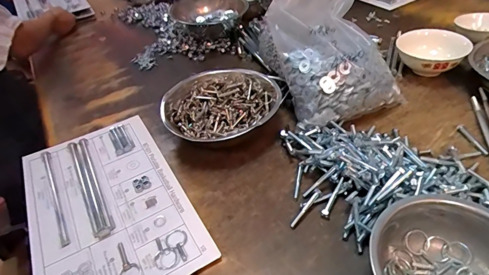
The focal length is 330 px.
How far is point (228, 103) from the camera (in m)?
0.609
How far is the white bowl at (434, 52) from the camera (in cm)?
72.1
